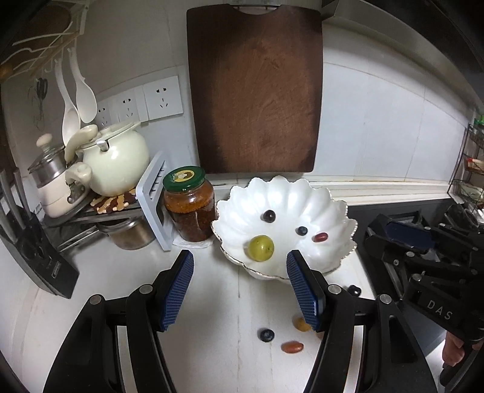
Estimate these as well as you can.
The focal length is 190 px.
Camera-wise, the wooden cutting board near (256, 68) or the scalloped white bowl, which is closer?
=> the wooden cutting board
how wide would u say the jar near (189, 199) is
=> approximately 3.7 in
Camera distance of the jar near (189, 199)?
=> approximately 12.7 in
What distance is there between the wooden cutting board near (256, 68) and the jar near (189, 199)?
=> approximately 11.1 in
length the jar near (189, 199) please
=> approximately 6.1 in
